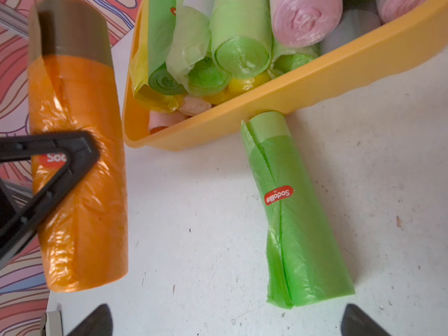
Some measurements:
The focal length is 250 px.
need to line up on the orange roll @ (72, 77), how much each way
Answer in a sentence.
I'd say 87 millimeters left and 72 millimeters up.

How far must the jaws travel forward to reach the level of the green roll @ (310, 277)? Tell me briefly.
Close to 58 millimeters.

How far forward, along the gripper's axis, is the orange roll @ (72, 77) from the tips of the jaws? Tell me briefly.
Around 83 millimeters to go.

